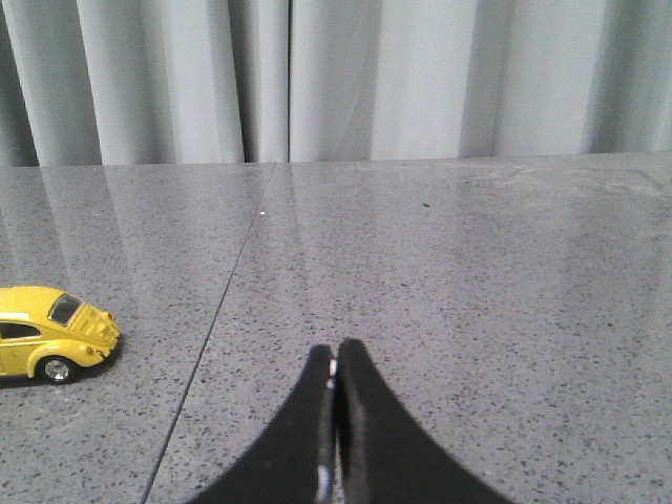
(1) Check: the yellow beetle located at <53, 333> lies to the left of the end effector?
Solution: Yes.
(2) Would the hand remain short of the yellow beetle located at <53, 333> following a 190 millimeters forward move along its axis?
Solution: No.
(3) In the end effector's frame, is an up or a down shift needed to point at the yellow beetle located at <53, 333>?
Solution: Down.
